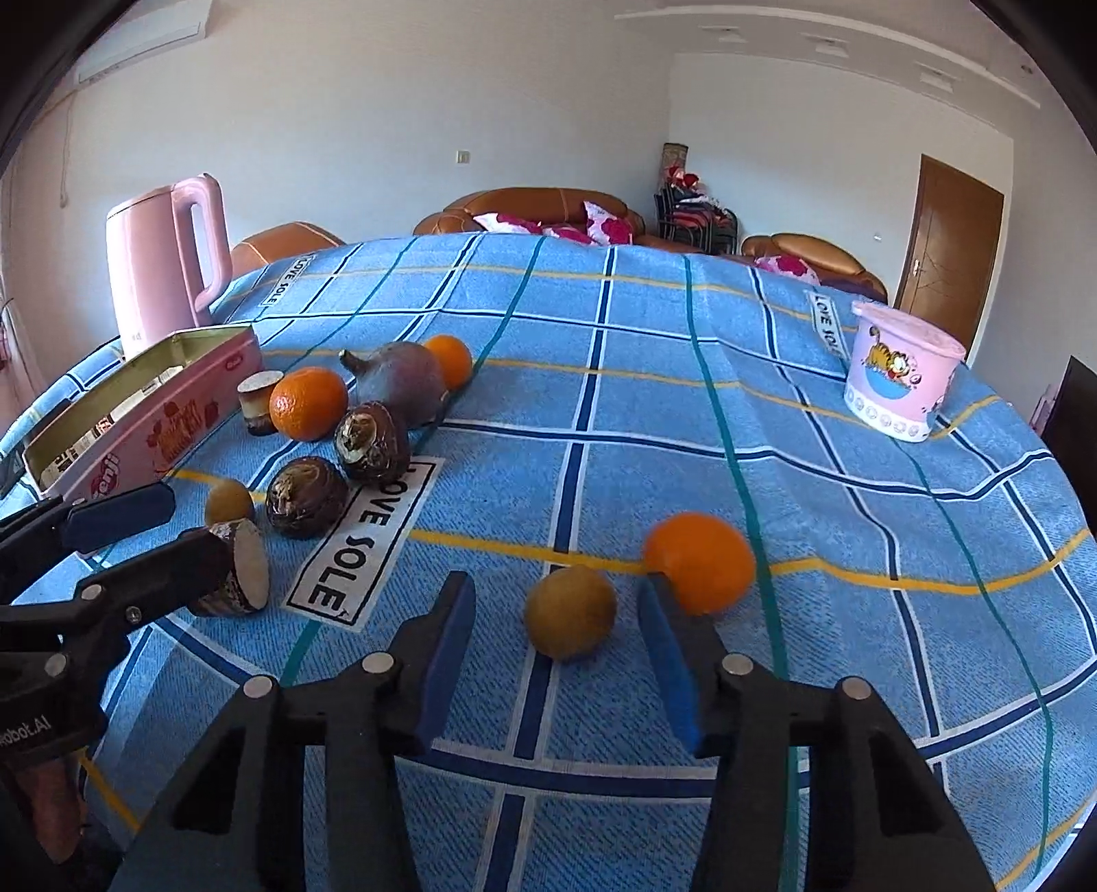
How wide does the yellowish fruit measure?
1.1 in

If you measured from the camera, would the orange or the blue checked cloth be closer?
The orange

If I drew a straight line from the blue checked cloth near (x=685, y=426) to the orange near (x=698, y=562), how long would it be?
4.5 in

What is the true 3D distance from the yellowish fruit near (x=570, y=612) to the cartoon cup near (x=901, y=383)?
11.1 in

